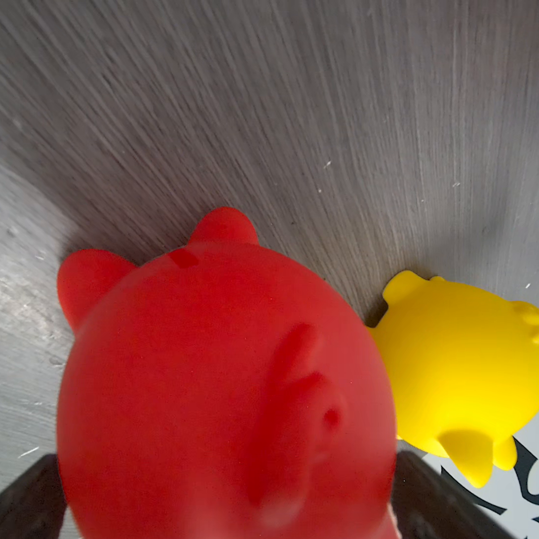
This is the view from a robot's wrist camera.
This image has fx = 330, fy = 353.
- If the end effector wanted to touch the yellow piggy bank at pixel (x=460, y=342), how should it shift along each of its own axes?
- Right by 14.2 cm; down by 2.9 cm; forward by 9.9 cm
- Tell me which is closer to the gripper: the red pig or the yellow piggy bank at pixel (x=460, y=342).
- The red pig
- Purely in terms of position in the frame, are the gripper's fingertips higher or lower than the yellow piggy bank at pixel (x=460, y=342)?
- Lower
